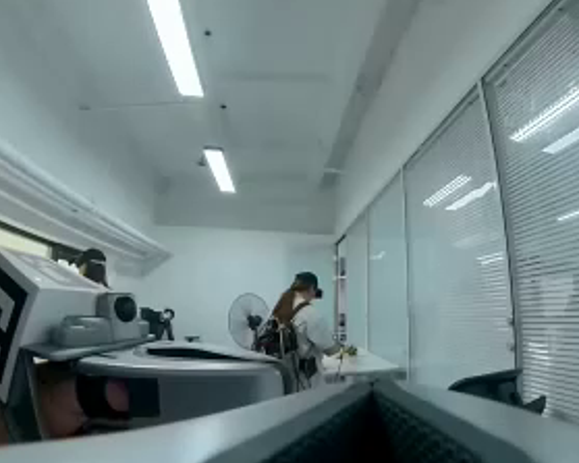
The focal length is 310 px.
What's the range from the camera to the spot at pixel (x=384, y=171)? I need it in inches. 115.2 inches from the camera.
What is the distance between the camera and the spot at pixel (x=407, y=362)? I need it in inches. 85.3 inches from the camera.
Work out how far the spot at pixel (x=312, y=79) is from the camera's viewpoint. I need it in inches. Looks like 125.8 inches.
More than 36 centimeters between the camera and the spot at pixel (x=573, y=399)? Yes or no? Yes.
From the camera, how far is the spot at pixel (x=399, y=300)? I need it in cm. About 243.6 centimeters.
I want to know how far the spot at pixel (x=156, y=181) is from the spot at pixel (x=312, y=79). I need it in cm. I get 371.5 centimeters.
